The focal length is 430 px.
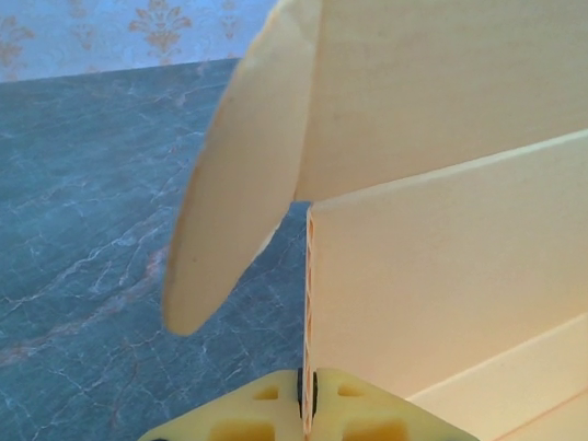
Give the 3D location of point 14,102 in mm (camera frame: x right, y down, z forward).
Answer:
(-239, -101, 373)

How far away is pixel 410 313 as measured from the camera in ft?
0.347

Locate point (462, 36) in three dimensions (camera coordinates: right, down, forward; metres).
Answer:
(0.024, -0.026, 0.061)

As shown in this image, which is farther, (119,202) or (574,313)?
(119,202)

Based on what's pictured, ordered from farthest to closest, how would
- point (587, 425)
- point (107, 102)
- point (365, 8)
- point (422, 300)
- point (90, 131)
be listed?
point (107, 102)
point (90, 131)
point (587, 425)
point (422, 300)
point (365, 8)

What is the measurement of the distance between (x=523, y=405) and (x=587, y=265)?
65mm

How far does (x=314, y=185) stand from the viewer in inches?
2.68

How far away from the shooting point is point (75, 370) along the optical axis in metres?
0.191

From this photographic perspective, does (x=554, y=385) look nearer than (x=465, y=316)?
No

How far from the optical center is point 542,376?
0.166 meters

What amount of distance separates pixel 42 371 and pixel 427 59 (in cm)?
20.5

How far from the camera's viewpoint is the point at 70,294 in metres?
0.223

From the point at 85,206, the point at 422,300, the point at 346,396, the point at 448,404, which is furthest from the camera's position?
the point at 85,206

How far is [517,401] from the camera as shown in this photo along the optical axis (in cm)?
16.4

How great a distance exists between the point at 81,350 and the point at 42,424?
0.113 ft

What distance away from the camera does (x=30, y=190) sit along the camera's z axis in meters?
0.285

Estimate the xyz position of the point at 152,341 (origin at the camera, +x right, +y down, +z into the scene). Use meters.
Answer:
(-0.067, 0.058, 0.205)

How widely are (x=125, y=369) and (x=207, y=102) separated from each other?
26.6cm

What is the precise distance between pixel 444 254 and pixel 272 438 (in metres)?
0.056

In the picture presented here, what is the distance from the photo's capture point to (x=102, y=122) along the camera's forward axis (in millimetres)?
356

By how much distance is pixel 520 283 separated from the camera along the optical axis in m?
0.125

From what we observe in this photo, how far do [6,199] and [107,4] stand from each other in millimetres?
227

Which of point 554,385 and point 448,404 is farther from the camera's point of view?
point 554,385
